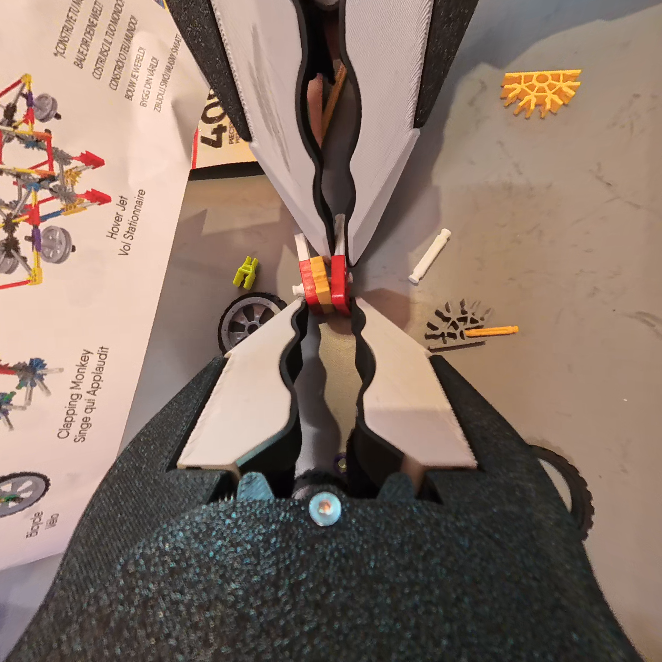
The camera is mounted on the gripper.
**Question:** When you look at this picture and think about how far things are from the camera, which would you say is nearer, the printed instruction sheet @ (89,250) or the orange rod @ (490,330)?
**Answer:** The printed instruction sheet, I think.

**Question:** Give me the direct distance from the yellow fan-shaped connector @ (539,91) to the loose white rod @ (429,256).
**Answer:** 12 cm or so.

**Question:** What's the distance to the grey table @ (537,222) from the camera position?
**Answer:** That's 16 cm.

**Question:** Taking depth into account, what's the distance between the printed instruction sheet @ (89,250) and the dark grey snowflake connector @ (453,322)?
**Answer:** About 16 cm.

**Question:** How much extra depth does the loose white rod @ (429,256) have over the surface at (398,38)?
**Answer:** 8 cm, approximately.

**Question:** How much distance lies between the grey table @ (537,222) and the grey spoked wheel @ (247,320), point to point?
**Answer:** Looks like 18 cm.

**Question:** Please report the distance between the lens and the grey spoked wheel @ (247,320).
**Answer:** 18 cm or so.

